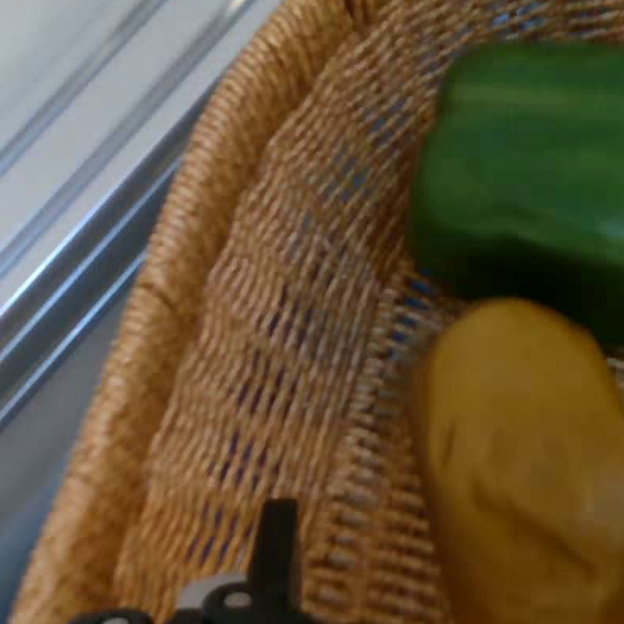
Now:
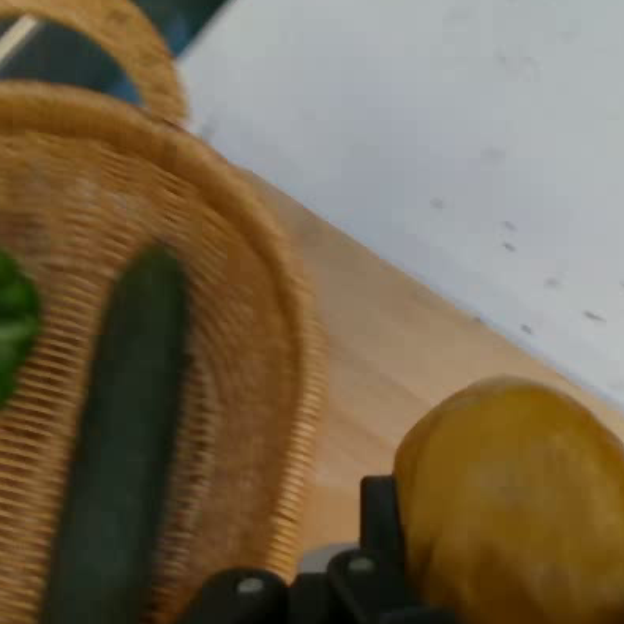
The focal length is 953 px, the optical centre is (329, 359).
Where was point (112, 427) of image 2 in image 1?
out of view
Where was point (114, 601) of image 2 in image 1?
out of view
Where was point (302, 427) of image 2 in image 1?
out of view
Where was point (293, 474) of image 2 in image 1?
out of view
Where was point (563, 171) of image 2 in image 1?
out of view
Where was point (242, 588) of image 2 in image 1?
on the gripper
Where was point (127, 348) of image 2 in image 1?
out of view
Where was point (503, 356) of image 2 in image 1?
out of view
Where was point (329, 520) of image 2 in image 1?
out of view
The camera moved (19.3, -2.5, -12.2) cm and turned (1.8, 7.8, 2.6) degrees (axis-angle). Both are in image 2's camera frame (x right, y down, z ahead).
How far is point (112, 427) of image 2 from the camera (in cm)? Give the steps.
In image 1: out of view, so can't triangulate
Depth by eye ≈ 35.6 cm
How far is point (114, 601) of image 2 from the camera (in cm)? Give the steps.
In image 1: out of view, so can't triangulate
Depth by eye ≈ 33.0 cm
